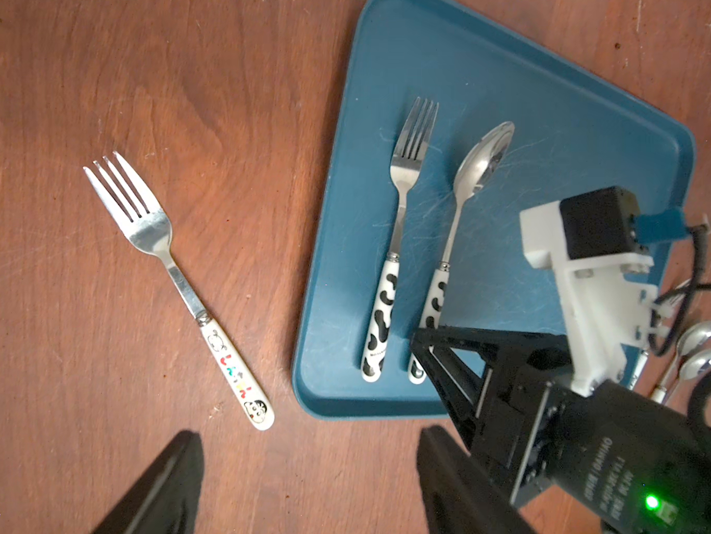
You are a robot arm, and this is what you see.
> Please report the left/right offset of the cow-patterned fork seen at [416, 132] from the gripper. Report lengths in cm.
Right by 6.7 cm.
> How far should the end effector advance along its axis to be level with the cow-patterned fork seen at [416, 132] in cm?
17.3 cm.
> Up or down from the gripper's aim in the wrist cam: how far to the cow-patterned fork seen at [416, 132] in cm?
Up by 4.0 cm.
